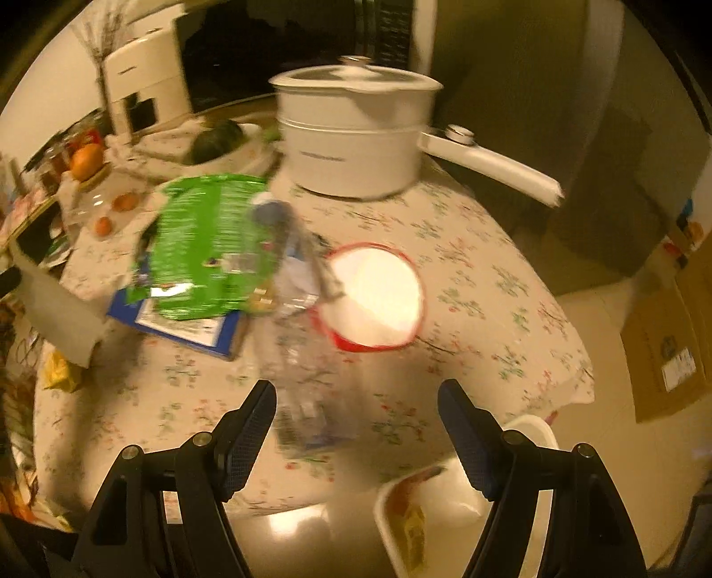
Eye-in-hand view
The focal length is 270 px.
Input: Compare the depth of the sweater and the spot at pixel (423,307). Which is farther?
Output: I can't tell, because I don't see any sweater.
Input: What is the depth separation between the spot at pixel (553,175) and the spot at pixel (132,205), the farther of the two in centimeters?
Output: 5.8 centimetres behind.
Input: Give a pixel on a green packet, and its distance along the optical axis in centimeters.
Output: (205,249), 23.0 centimetres
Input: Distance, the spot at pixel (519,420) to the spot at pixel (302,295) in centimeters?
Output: Just about 27.5 centimetres.
